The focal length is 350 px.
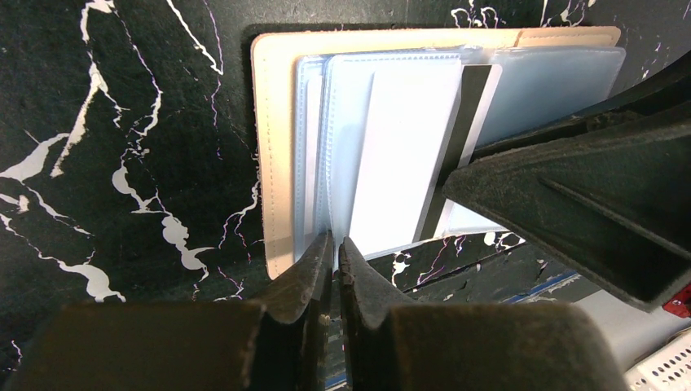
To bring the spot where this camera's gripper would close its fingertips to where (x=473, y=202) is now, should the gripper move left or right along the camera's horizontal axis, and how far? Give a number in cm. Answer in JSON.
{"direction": "right", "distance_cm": 5.8}

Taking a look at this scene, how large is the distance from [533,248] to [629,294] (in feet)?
0.44

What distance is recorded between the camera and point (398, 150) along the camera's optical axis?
0.447 feet

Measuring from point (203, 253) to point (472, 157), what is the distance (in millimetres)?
120

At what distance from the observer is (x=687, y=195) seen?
0.11 meters

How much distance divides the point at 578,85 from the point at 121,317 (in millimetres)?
182

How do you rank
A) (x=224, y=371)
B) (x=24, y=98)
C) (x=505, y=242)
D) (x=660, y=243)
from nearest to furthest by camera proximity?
(x=224, y=371) < (x=24, y=98) < (x=660, y=243) < (x=505, y=242)

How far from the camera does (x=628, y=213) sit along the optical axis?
0.12 meters

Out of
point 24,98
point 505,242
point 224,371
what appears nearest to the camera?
point 224,371

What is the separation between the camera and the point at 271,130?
0.389 ft

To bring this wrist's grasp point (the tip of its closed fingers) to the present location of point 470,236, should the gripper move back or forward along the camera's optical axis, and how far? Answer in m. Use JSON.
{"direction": "forward", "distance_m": 0.057}

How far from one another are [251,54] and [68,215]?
0.255ft

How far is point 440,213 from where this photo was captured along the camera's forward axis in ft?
0.55

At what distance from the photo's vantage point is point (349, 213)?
14.6 cm

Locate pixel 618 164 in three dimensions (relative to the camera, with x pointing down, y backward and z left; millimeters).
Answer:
(-12, -117, -94)

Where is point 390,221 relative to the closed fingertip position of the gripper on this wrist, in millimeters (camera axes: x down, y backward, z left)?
(-8, -8, -25)

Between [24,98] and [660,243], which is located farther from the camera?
[660,243]

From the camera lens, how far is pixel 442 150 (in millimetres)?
144

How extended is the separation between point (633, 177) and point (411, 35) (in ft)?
0.29

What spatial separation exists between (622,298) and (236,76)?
0.503ft

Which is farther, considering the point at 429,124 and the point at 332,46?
the point at 429,124

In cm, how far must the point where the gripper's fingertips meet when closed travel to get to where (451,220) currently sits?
6.4

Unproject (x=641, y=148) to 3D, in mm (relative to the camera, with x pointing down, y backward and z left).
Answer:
(-16, -112, -98)

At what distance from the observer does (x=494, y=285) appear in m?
0.26

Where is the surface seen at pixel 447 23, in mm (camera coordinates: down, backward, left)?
(-63, -125, -39)

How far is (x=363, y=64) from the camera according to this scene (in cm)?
11.2

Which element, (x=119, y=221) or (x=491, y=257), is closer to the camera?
(x=119, y=221)
